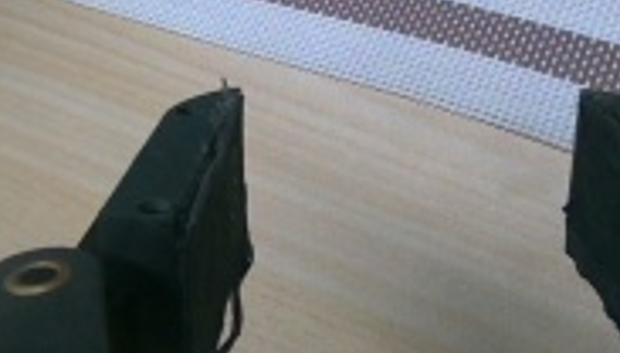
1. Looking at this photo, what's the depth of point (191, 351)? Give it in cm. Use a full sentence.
From the viewpoint of this photo, point (191, 351) is 7.2 centimeters away.
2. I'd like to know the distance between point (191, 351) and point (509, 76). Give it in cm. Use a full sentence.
The 3D distance between point (191, 351) and point (509, 76) comes to 10.1 centimeters.
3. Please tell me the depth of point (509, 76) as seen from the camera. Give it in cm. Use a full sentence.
Point (509, 76) sits 14.9 centimeters from the camera.
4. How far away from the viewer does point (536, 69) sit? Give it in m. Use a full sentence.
The range from the camera to point (536, 69) is 0.148 meters.
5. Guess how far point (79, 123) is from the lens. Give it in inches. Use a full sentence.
Point (79, 123) appears at a camera distance of 6.9 inches.
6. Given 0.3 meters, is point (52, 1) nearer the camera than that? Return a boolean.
True
